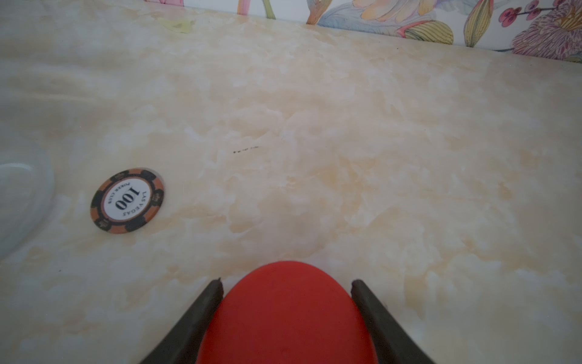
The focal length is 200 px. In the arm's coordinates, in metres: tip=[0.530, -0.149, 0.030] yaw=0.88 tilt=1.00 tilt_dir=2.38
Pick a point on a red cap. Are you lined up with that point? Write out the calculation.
Red cap: pixel (286, 315)
Where the gripper would land, going straight down: (288, 293)
Gap right in the picture ≈ -0.003 m
Gap up in the picture ≈ -0.008 m
Picture right, in the arm's axes = (cos(yaw), sin(yaw)) = (cos(0.88), sin(0.88)) = (0.637, 0.771)
Picture up, in the arm's axes = (-sin(yaw), cos(yaw)) = (-0.771, 0.637)
Move = gap right · picture right + gap up · picture up = -0.003 · (0.637, 0.771) + (-0.008) · (-0.771, 0.637) = (0.004, -0.007) m
Goal = tip + move = (0.530, -0.149) + (0.004, -0.007) = (0.534, -0.156) m
Distance to move = √(0.004² + (-0.007)²) = 0.008 m
Lined up (within 0.02 m)? 0.008 < 0.02, so yes
